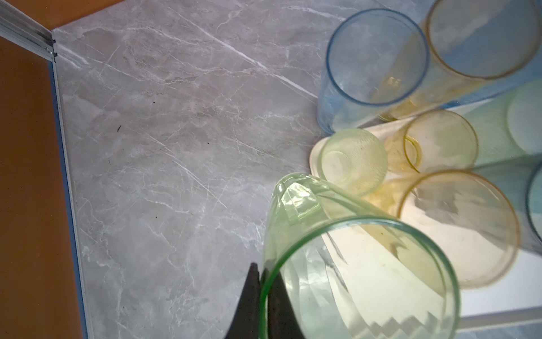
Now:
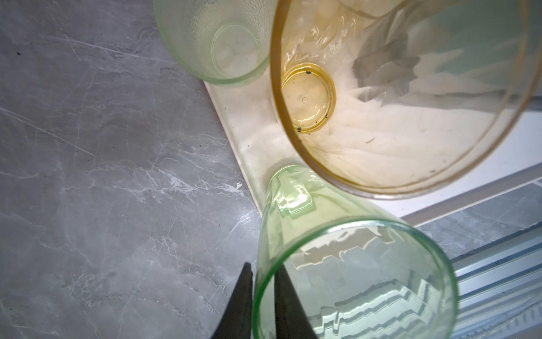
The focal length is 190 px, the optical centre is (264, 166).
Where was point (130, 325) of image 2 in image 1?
out of view
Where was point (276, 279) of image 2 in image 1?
on the gripper
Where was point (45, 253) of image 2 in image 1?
[167, 268]
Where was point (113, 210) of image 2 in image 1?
[225, 248]
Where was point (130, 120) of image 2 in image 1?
[256, 191]
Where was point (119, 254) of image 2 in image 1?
[217, 284]
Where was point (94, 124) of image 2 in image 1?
[234, 188]
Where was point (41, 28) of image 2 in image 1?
[225, 133]
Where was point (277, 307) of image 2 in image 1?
on the gripper
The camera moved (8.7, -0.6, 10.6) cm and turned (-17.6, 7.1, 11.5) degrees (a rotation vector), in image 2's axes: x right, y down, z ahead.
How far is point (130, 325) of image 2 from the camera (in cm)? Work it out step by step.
Match in image 1: out of view, so can't triangulate
Depth ≈ 25.3 cm
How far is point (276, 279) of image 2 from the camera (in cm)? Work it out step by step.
Match in image 1: it moves with the camera, so can't triangulate
Depth ≈ 8.0 cm
